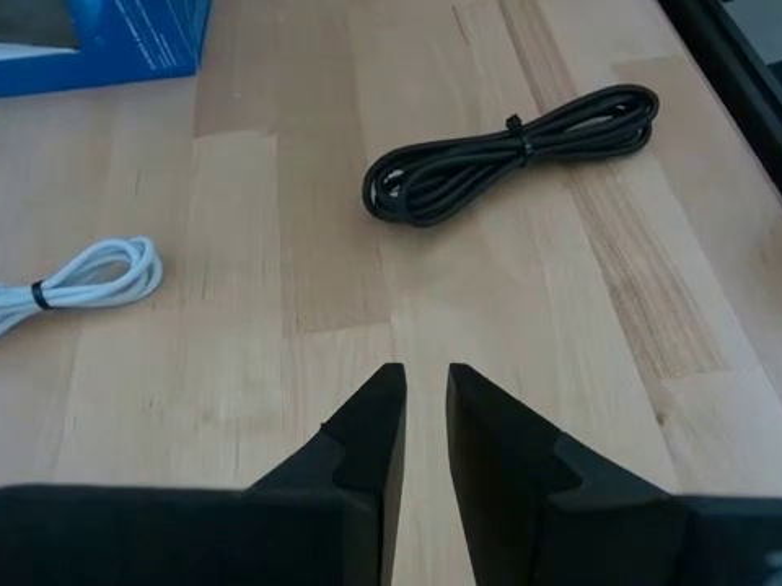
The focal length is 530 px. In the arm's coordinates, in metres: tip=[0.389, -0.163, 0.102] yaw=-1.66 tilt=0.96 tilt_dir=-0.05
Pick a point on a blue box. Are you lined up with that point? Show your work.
Blue box: at (48, 39)
Where the gripper would land if it went straight down: (422, 514)
Offset right in the image ≈ -0.209 m
Offset up in the image ≈ 0.256 m
Image right, in the arm's axes = (cos(yaw), sin(yaw)) = (cos(-1.66), sin(-1.66)) = (-0.089, -0.996)
Image up, in the arm's axes = (-sin(yaw), cos(yaw)) = (0.996, -0.089)
Move = offset right × image right + offset up × image up = -0.209 × (-0.089, -0.996) + 0.256 × (0.996, -0.089) = (0.274, 0.185) m
Goal = tip + move = (0.389, -0.163) + (0.274, 0.185) = (0.663, 0.022) m
Distance to move = √(0.274² + 0.185²) = 0.331 m
Lined up (within 0.02 m)? 0.331 ≥ 0.02, so no
